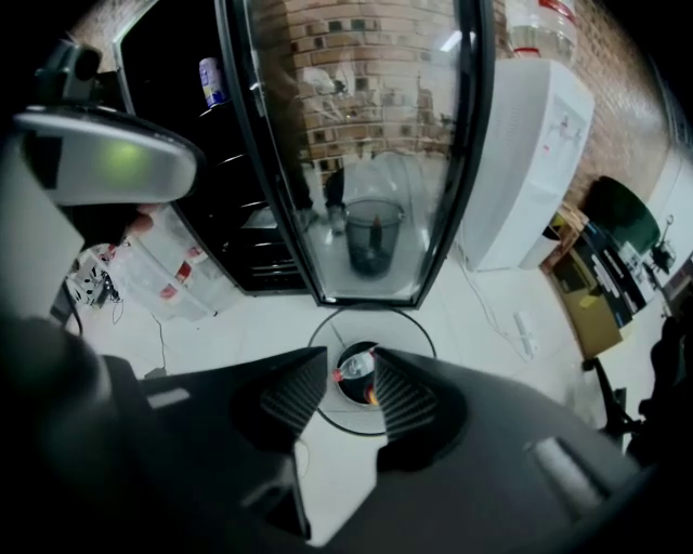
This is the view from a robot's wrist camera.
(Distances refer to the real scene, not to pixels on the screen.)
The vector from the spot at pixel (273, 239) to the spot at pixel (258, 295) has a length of 29 centimetres.
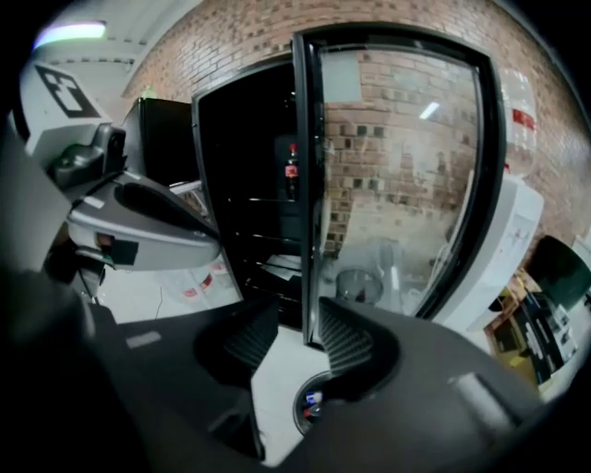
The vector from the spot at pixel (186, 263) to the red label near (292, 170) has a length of 36 centimetres.
